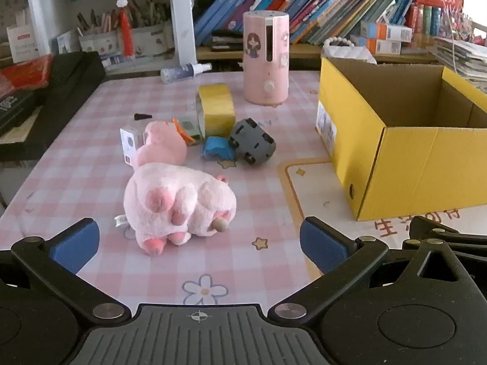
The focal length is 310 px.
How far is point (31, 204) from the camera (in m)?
0.36
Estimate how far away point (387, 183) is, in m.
0.28
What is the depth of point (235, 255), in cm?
28.6
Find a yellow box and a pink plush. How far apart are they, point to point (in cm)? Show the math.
Yellow box: at (415, 140), depth: about 24.7 cm
Pink plush: at (173, 202), depth: about 26.5 cm
Offset in the image plane: about 23.5 cm
Depth offset = 26.5 - 24.7 = 1.8 cm
Distance = sqrt(offset in the image plane^2 + depth offset^2) = sqrt(23.5^2 + 1.8^2) = 23.6 cm
